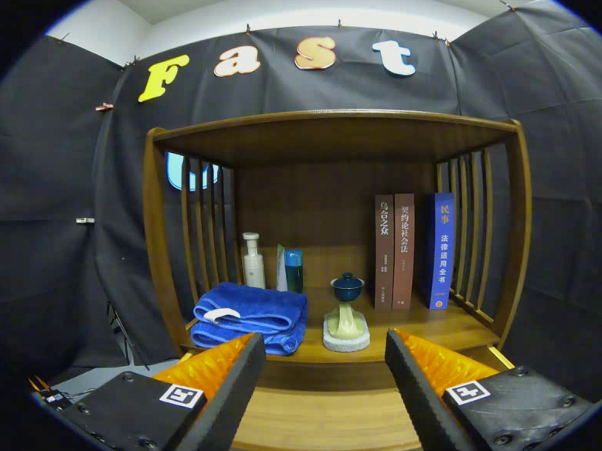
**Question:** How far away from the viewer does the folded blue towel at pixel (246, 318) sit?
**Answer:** approx. 14.6 inches

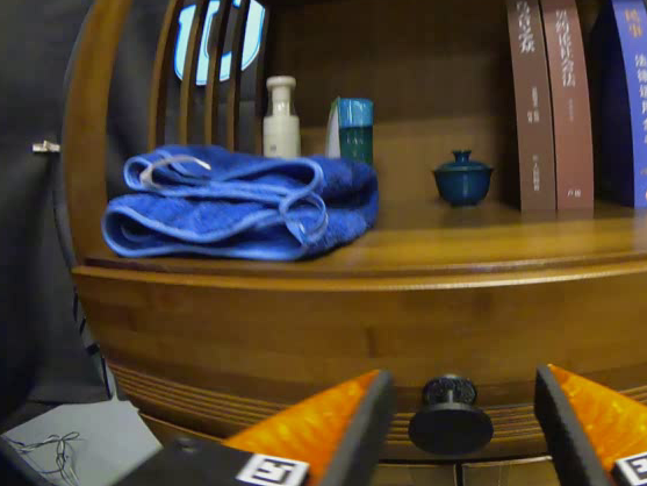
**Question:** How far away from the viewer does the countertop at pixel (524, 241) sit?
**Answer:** approx. 8.0 inches

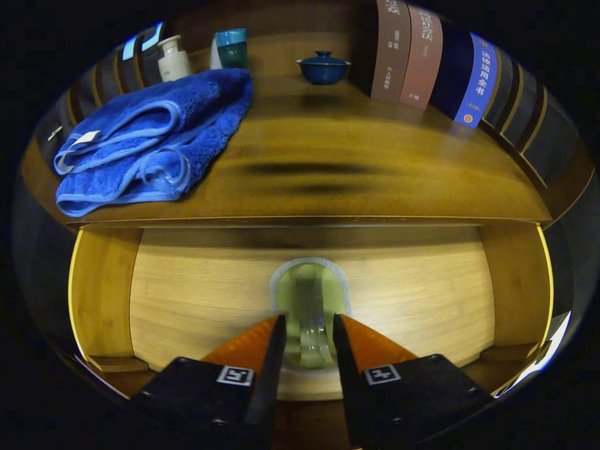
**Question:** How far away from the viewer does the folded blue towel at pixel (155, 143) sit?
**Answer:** approx. 3.9 inches

